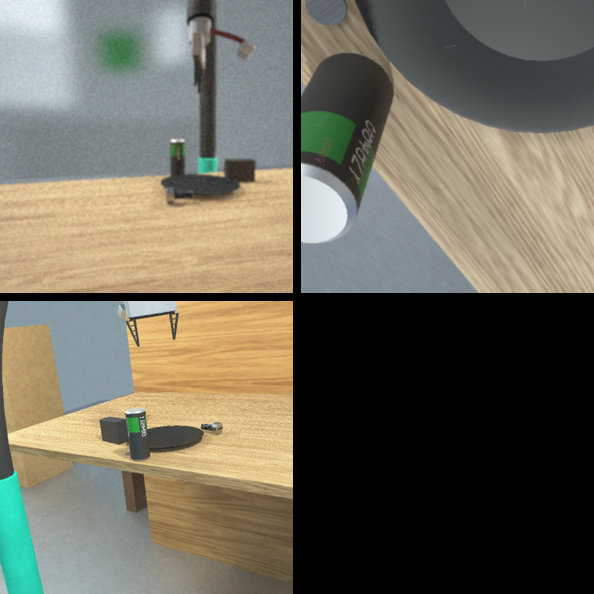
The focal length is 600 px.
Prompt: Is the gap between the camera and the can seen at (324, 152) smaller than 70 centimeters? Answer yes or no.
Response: yes

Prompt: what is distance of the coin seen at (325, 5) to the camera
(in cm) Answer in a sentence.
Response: It's about 39.9 centimeters away.

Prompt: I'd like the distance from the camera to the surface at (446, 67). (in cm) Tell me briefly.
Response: About 40.3 centimeters.

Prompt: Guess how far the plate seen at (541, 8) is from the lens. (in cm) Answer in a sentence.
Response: It's 38.3 centimeters away.

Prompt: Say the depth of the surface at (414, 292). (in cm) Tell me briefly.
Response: About 190.3 centimeters.

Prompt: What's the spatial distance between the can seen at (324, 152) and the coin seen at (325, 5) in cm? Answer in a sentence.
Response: That's roughly 12.1 centimeters.

